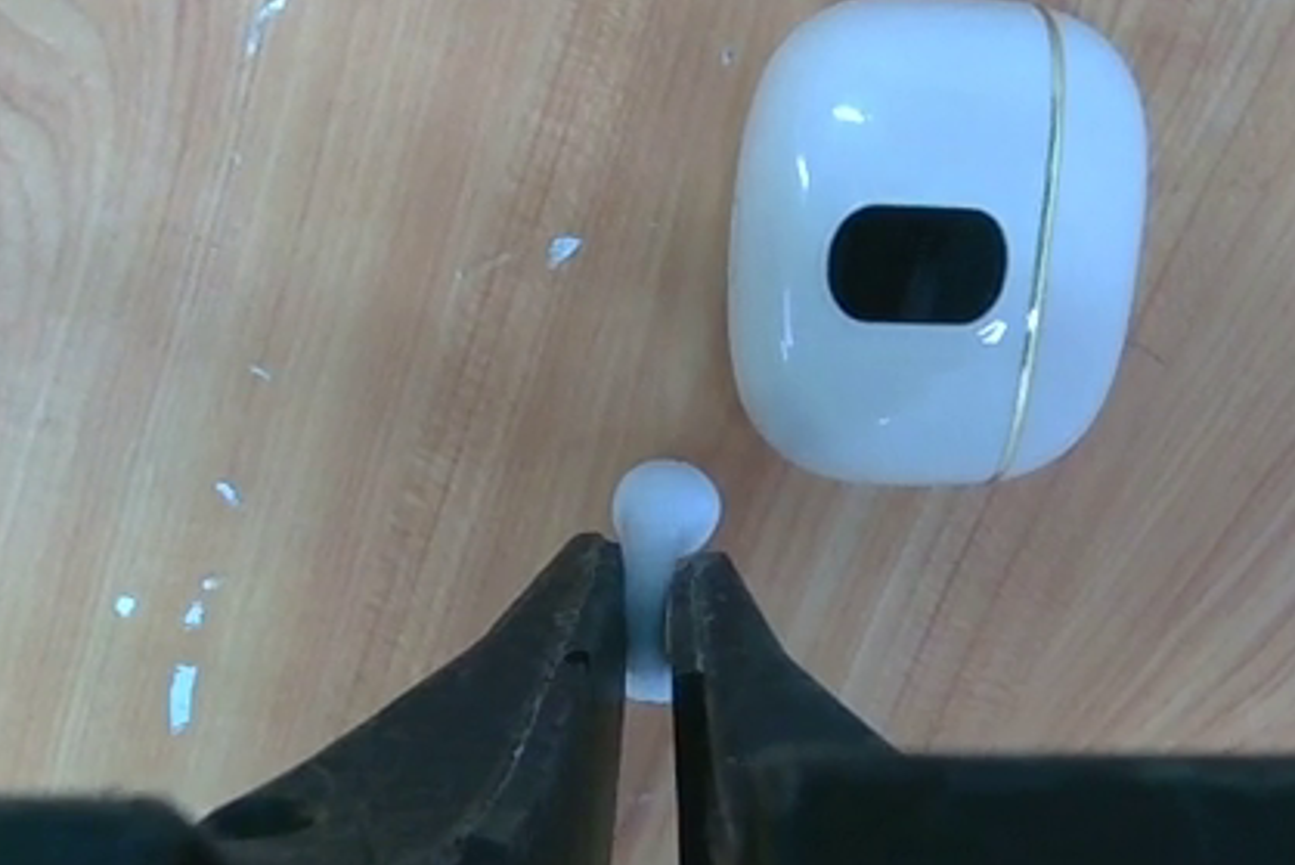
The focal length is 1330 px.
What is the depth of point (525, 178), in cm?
15.0
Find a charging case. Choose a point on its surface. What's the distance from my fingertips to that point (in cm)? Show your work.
Where the fingertips would meet: pixel (646, 572), depth ≈ 14.9 cm
Charging case: pixel (946, 147), depth ≈ 13.4 cm
Forward = object depth - fingertip depth = 13.4 - 14.9 = -1.5 cm
Right of the fingertips ≈ 3.1 cm
Down from the fingertips ≈ -4.5 cm
Distance = √(forward² + right² + down²) = √((-1.5)² + 3.1² + (-4.5)²) = 5.7 cm
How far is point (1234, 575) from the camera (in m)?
0.18
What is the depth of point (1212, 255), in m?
0.17
